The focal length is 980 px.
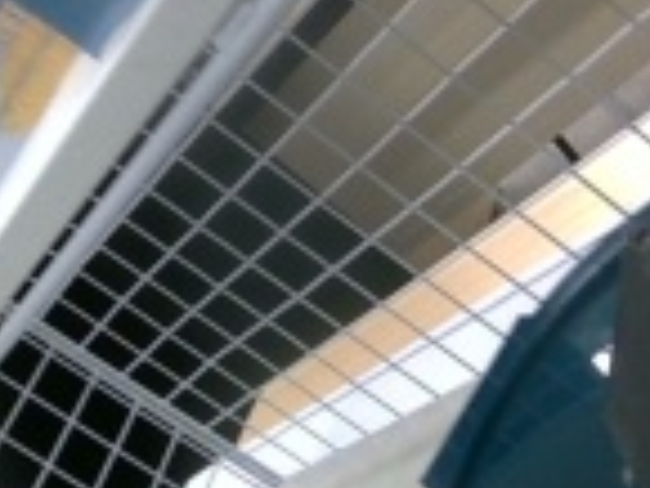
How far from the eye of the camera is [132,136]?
6.11 inches

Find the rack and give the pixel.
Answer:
(522, 141)

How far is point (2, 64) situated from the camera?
0.587 feet

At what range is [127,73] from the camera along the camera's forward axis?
0.479 ft

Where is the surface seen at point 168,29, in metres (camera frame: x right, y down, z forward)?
(-0.023, -0.031, 0.139)

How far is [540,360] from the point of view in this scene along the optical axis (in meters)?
0.231

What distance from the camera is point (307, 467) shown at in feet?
1.594

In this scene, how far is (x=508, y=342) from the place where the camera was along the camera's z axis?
0.245m

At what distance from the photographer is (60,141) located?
0.160 metres

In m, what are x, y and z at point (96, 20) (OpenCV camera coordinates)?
(-0.043, -0.042, 0.179)

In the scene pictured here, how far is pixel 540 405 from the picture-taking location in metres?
0.220
